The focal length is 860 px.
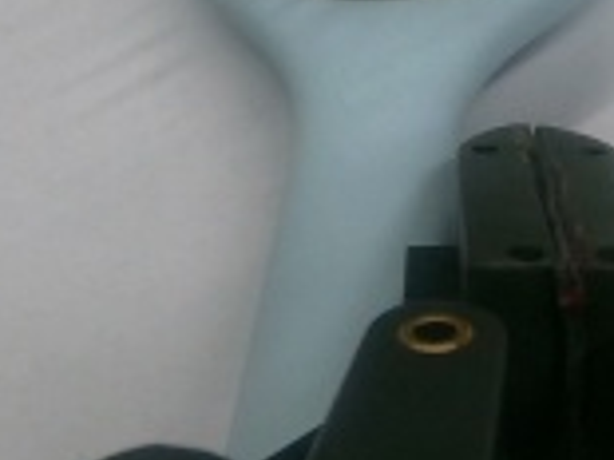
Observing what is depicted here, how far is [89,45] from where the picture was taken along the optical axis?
5.54 inches

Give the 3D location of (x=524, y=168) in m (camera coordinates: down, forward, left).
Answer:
(-0.007, 0.094, -0.025)

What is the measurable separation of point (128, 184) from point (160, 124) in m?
0.010

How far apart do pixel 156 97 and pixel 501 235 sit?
0.224 feet

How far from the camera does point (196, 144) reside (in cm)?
13.0

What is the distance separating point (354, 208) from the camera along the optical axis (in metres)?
0.096

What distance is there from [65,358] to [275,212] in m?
0.033

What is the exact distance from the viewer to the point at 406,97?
3.84 inches

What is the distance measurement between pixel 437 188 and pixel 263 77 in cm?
4.5

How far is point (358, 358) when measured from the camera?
0.074m

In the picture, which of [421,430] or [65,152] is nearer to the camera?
[421,430]

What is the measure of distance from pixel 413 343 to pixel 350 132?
0.031m

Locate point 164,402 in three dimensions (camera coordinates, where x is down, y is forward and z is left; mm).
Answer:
(22, 116, 18)

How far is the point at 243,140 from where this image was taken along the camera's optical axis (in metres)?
0.128

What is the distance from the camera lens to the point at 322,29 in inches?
3.95

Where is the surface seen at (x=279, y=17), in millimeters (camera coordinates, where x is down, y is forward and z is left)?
(-24, 102, 3)

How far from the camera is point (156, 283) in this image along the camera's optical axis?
12.3 centimetres

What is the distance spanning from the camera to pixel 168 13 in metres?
0.140
